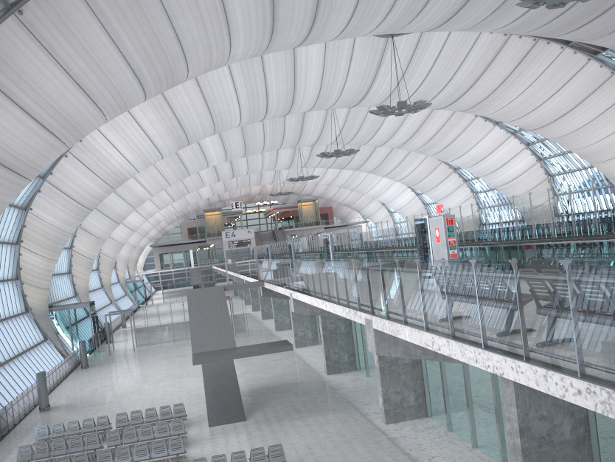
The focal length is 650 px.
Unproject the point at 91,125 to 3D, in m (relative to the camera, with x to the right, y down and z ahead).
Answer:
(-9.37, -4.60, 28.96)

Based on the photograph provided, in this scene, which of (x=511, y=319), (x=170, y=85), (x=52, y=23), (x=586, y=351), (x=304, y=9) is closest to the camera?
(x=586, y=351)

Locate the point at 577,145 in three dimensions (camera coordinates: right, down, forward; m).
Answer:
(22.51, -7.11, 53.83)

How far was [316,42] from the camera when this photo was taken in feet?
110

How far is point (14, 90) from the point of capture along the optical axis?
947 inches

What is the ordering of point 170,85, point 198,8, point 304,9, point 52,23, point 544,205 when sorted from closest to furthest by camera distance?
point 544,205
point 52,23
point 198,8
point 304,9
point 170,85

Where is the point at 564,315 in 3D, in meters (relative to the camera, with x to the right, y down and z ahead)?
(2.31, 0.76, 5.79)

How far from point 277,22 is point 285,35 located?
180cm

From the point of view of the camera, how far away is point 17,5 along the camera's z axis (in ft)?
71.3

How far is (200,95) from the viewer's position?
4252 centimetres

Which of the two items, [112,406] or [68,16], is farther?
[112,406]

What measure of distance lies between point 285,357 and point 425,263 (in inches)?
1200

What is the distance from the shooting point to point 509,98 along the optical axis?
49682mm

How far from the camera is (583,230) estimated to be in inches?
621

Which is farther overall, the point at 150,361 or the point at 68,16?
the point at 150,361

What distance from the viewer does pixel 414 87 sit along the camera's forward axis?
48.2 meters

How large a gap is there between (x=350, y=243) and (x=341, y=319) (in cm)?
744

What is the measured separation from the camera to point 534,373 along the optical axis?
645cm

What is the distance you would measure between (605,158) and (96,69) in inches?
1690

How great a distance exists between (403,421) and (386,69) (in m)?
29.0

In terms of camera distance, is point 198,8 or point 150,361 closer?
point 198,8

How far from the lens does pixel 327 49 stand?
42.4 metres

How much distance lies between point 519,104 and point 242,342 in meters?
27.9
